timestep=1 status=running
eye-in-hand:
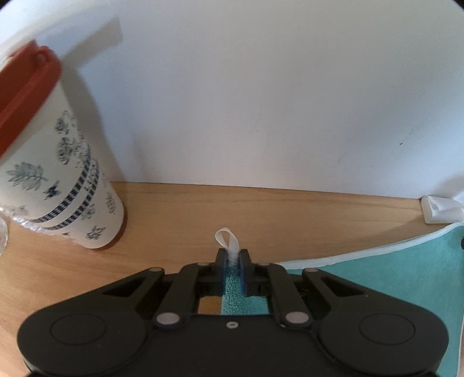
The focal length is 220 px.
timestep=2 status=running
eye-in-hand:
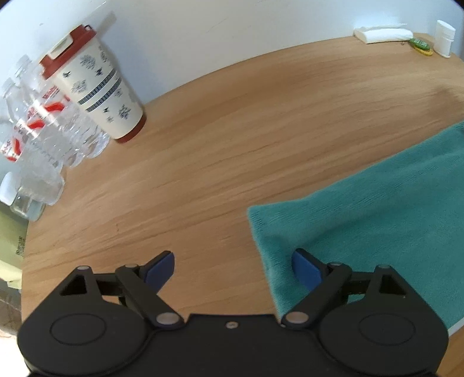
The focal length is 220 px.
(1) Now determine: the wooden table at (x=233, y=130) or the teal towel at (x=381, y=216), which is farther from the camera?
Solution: The wooden table
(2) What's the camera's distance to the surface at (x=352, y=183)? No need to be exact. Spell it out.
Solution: Sixteen centimetres
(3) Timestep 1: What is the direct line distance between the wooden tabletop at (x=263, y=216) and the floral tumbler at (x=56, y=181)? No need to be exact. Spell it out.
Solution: Sixteen centimetres
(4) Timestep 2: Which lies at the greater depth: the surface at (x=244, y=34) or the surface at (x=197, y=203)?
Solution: The surface at (x=244, y=34)
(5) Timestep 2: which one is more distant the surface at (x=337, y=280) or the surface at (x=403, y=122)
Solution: The surface at (x=403, y=122)
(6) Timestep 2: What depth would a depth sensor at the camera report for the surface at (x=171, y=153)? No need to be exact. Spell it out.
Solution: Twenty-seven centimetres
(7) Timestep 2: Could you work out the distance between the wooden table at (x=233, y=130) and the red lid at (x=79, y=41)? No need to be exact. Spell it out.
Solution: Twenty-three centimetres
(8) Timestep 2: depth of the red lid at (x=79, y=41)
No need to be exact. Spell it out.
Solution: Sixteen centimetres
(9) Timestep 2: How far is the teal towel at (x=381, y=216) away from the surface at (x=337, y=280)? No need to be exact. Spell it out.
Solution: Eleven centimetres
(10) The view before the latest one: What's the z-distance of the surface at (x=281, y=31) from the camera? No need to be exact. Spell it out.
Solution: Eight centimetres
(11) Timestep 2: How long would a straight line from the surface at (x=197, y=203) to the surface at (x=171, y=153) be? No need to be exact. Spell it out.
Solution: Nine centimetres
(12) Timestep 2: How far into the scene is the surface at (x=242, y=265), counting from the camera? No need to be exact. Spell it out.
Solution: Eighteen centimetres
